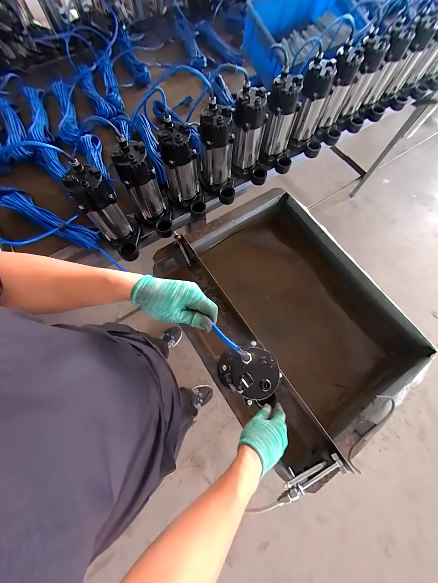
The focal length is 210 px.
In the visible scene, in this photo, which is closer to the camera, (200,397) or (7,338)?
(7,338)

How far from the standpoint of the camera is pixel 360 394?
0.705m

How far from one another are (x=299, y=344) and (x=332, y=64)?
0.909 metres

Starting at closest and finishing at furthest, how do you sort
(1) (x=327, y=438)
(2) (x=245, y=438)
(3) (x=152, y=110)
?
(2) (x=245, y=438) < (1) (x=327, y=438) < (3) (x=152, y=110)

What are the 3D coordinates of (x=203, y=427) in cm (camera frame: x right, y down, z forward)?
(-9.1, 79.4, 123.7)

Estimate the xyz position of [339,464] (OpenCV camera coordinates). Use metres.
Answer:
(0.280, 0.403, 0.492)

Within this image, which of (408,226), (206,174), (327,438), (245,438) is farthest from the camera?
(408,226)

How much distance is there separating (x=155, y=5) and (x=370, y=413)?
2.064 meters

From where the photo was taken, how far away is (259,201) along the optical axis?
792mm

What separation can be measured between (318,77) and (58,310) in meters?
0.966

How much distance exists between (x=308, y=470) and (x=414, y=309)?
62.30 inches

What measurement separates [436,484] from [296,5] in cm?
247.7

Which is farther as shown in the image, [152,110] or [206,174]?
[152,110]

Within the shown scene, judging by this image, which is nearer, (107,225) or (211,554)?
(211,554)

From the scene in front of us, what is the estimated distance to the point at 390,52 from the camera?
765 mm

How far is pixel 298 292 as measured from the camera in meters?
0.813

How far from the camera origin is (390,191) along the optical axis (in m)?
1.895

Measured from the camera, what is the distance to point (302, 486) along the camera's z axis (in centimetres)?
48.5

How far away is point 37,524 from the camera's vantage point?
142 millimetres

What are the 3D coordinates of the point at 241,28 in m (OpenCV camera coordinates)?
(0.106, -1.258, 1.010)

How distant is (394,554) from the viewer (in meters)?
1.128

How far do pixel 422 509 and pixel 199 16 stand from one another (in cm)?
302.0

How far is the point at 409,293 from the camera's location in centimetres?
154.1
